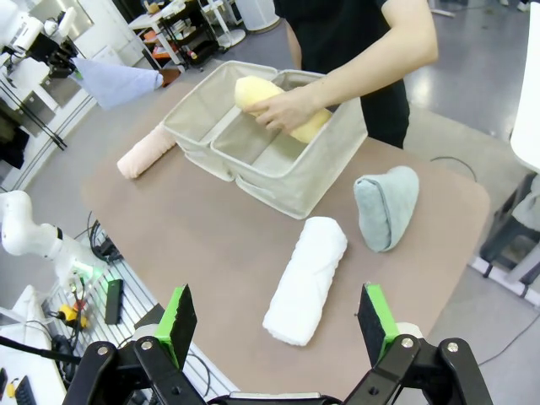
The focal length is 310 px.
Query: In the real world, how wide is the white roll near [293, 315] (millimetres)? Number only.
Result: 78
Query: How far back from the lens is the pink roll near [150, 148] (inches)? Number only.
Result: 34.2
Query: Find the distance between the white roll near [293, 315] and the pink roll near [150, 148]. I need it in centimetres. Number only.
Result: 67.0
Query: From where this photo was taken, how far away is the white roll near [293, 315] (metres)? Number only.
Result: 0.463
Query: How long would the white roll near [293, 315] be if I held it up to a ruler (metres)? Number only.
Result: 0.219
